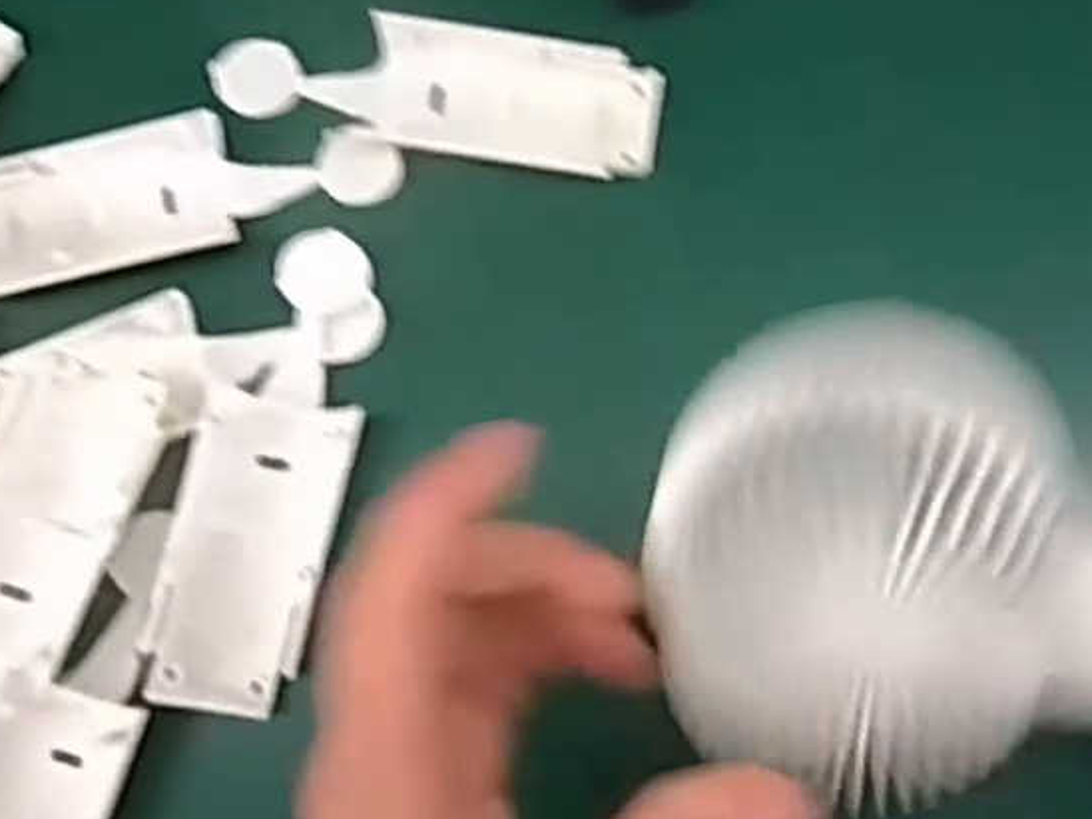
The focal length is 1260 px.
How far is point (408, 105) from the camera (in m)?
0.378
